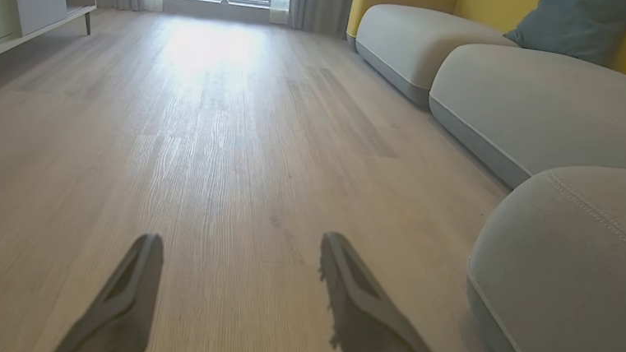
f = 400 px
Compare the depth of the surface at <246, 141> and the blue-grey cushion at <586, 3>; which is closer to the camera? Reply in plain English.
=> Of the surface at <246, 141> and the blue-grey cushion at <586, 3>, the one in front from the camera's view is the surface at <246, 141>.
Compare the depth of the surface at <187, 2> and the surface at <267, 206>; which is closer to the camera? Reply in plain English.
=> Of the surface at <187, 2> and the surface at <267, 206>, the one in front from the camera's view is the surface at <267, 206>.
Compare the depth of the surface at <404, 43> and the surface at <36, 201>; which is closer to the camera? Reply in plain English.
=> Of the surface at <404, 43> and the surface at <36, 201>, the one in front from the camera's view is the surface at <36, 201>.
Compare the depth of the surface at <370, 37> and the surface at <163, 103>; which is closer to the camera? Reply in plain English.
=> Of the surface at <370, 37> and the surface at <163, 103>, the one in front from the camera's view is the surface at <163, 103>.
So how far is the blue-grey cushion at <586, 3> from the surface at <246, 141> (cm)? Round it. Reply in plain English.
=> Measured point to point, the blue-grey cushion at <586, 3> and the surface at <246, 141> are 137cm apart.
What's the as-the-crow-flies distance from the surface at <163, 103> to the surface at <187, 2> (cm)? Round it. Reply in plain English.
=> The Euclidean distance from the surface at <163, 103> to the surface at <187, 2> measures 212cm.
